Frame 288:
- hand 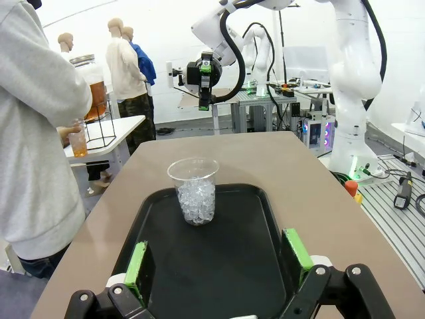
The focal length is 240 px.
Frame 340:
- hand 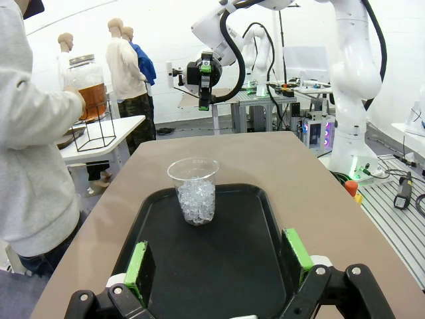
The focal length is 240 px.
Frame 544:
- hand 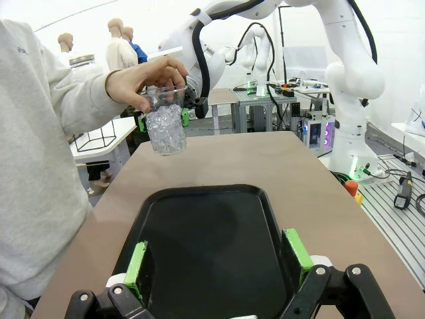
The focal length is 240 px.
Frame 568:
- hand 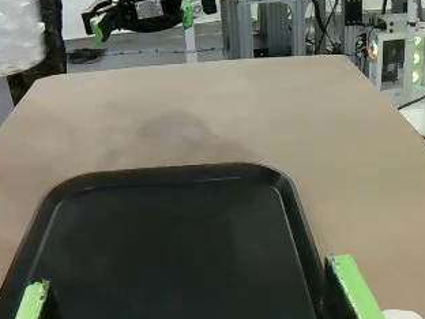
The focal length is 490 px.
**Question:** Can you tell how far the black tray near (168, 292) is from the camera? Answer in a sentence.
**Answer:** It's 39.7 centimetres away.

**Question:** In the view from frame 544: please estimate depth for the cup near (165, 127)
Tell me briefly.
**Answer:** Maybe 36.9 centimetres.

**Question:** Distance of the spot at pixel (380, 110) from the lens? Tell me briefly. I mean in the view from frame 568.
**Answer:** Maybe 67.2 centimetres.

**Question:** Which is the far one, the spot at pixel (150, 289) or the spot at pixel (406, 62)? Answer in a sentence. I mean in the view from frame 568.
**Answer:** The spot at pixel (406, 62) is the farther one.

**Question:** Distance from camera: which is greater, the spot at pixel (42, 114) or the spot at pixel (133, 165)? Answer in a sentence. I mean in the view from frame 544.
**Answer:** The spot at pixel (133, 165) is the more distant one.

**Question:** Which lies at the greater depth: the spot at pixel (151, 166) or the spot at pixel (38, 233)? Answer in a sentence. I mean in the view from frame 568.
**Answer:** The spot at pixel (151, 166) sits farther back.

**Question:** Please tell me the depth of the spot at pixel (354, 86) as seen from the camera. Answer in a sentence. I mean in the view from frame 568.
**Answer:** I'd estimate 75.5 centimetres.

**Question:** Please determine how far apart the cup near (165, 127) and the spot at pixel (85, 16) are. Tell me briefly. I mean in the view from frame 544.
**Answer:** Approximately 457.9 centimetres.

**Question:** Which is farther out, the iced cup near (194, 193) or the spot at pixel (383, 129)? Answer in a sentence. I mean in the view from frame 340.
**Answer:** The spot at pixel (383, 129) is further.

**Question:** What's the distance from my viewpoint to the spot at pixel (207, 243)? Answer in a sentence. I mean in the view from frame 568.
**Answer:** I'd estimate 45.1 centimetres.

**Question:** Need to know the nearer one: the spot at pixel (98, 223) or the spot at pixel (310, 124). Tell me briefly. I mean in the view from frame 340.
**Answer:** The spot at pixel (98, 223), by the look of it.

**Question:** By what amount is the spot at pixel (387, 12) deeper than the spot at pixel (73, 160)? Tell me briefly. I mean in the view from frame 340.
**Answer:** Estimated 105.1 centimetres.

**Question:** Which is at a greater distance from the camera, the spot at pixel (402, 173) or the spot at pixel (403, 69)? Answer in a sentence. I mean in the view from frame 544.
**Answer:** I'd go with the spot at pixel (403, 69).

